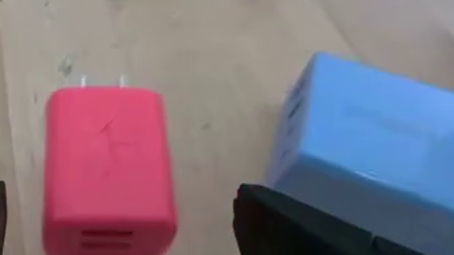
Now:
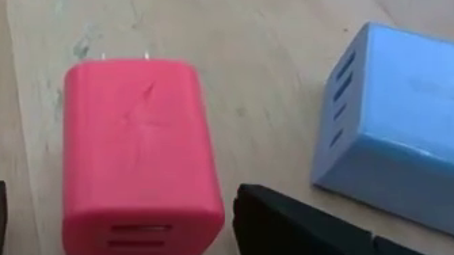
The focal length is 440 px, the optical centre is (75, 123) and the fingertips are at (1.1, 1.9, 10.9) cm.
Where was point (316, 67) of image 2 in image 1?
[276, 84]
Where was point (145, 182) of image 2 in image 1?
[112, 196]
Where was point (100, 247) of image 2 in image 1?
[75, 248]
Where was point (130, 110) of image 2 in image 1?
[103, 132]
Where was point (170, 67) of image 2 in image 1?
[139, 94]
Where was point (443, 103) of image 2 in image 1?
[375, 129]
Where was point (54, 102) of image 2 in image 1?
[40, 117]
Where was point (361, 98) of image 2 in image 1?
[304, 122]
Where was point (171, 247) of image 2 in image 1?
[135, 249]
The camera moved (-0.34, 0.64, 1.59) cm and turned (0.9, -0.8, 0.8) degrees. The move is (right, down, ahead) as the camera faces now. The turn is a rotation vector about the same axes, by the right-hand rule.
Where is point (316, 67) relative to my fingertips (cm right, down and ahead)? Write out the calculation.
Same point in image 1: (276, 84)
Lens distortion: small
Without the rotation = (276, 84) rotated by (-0.9, 0.8, -0.8) degrees = (283, 88)
Parallax in x = 283 − 316 = -33 px
Pixels from centre = 283 − 75 = 208 px
Depth = (focal length × move right − pixels from centre × move ahead) ÷ parallax = (440 × (-0.34) − 208 × 1.59) ÷ (-33) = (-149.6 − 330.72) ÷ (-33) = -480.32 ÷ (-33) = 14.6 cm
Right of the camera = (x − centre x) × depth ÷ focal length = (316 − 75) × 14.6 ÷ 440 = 8.0 cm
Down from the camera = (y − centre y) × depth ÷ focal length = (67 − 123) × 14.6 ÷ 440 = -1.9 cm
From the fingertips = (right, down, depth) − fingertips = (8.0, -1.9, 14.6) − (1.1, 1.9, 10.9) = (6.9, -3.8, 3.7) cm
Between the fingers? no
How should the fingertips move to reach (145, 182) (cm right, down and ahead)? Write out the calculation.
Same point in image 1: (112, 196)
Lens distortion: small
Without the rotation = (112, 196) rotated by (-0.9, 0.8, -0.8) degrees = (119, 203)
Parallax in x = 119 − 145 = -26 px
Pixels from centre = 119 − 75 = 44 px
Depth = (focal length × move right − pixels from centre × move ahead) ÷ parallax = (440 × (-0.34) − 44 × 1.59) ÷ (-26) = (-149.6 − 69.96) ÷ (-26) = -219.56 ÷ (-26) = 8.4 cm
Right of the camera = (x − centre x) × depth ÷ focal length = (145 − 75) × 8.4 ÷ 440 = 1.3 cm
Down from the camera = (y − centre y) × depth ÷ focal length = (182 − 123) × 8.4 ÷ 440 = 1.1 cm
From the fingertips = (right, down, depth) − fingertips = (1.3, 1.1, 8.4) − (1.1, 1.9, 10.9) = (0.2, -0.8, -2.5) cm
Between the fingers? maybe
